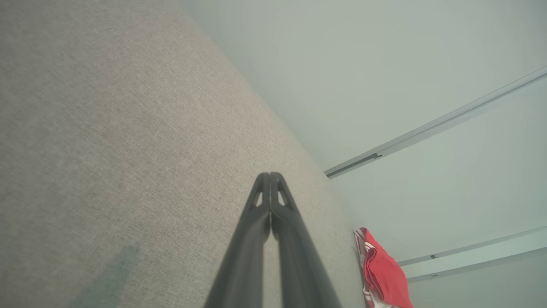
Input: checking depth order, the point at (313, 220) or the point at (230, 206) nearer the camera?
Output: The point at (230, 206)
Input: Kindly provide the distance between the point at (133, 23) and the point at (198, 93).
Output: Around 10.7 centimetres
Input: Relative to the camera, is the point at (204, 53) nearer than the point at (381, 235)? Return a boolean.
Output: True
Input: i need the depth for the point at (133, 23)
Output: Around 24.2 centimetres
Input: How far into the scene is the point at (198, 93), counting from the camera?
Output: Around 28.2 centimetres
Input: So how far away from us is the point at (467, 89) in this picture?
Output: Around 69.6 centimetres
